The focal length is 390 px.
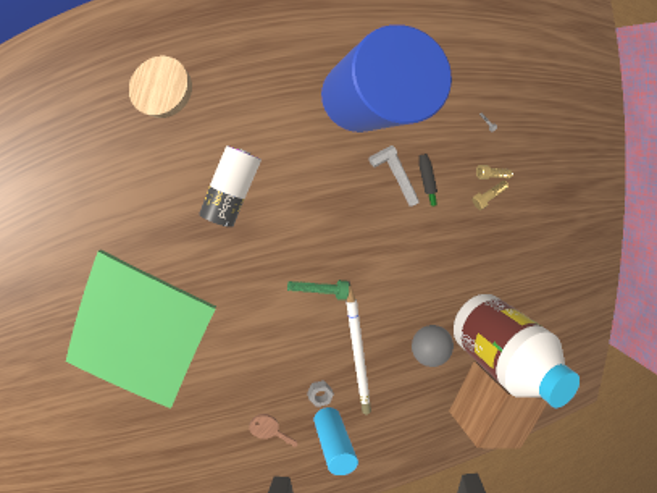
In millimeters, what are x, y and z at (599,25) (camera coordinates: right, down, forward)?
(268, -249, 292)

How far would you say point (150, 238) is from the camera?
26.7cm

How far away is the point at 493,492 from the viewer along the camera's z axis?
1782 millimetres

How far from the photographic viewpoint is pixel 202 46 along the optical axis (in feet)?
0.801

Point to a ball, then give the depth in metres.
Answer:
(431,345), 0.298 metres

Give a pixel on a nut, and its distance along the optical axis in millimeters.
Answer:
[323, 398], 320 millimeters

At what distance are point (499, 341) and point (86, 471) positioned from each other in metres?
0.413

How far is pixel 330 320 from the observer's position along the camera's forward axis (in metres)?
0.310

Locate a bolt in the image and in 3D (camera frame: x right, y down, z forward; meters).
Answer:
(322, 288), at (-0.005, 0.032, 0.291)

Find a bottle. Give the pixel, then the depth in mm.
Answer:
(515, 349), 251 mm

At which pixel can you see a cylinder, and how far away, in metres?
(334, 442), 0.282 metres

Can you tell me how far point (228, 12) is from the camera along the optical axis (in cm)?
24.1

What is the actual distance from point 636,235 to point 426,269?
428 mm

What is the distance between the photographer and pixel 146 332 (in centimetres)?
27.4

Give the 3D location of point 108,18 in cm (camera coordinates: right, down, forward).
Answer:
(-16.2, -17.3, 22.3)

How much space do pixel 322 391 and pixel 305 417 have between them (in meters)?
0.031

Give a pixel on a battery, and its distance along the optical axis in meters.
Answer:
(230, 186), 0.247 meters

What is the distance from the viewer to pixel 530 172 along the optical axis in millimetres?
315

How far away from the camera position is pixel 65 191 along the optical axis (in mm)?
245

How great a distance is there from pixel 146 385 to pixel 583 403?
1.726ft
